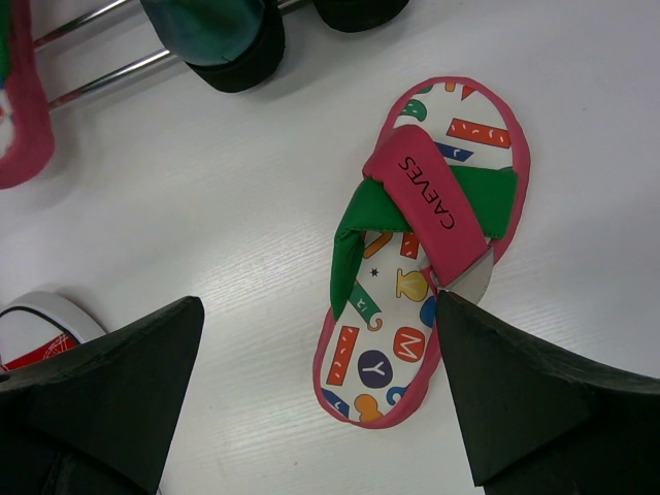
<question>distance camera the spot at [14, 200]
[a] 38.5 cm
[b] 74.5 cm</question>
<answer>a</answer>
<question>Which has the larger depth value, the spot at [516, 316] or the spot at [39, 300]?
[a] the spot at [516, 316]
[b] the spot at [39, 300]</question>
<answer>b</answer>
<question>Of the spot at [234, 359] and the spot at [425, 290], which sits deeper in the scene?
[a] the spot at [425, 290]
[b] the spot at [234, 359]</question>
<answer>b</answer>
<question>distance from the spot at [425, 290] to the spot at [63, 325]?
[a] 29.8 cm
[b] 15.8 cm</question>
<answer>a</answer>
<question>Tell me the distance from the camera to the table at [237, 237].
[a] 34.0 cm
[b] 22.6 cm
[c] 51.1 cm
[d] 15.0 cm</question>
<answer>a</answer>
<question>If I'm looking through this camera, how far away is the spot at [63, 325]?
[a] 65.8 cm
[b] 17.5 cm
[c] 33.9 cm
[d] 127.8 cm</question>
<answer>c</answer>
<question>What's the z-distance of the spot at [516, 98] from the camera?
[a] 29.6 cm
[b] 58.5 cm</question>
<answer>a</answer>
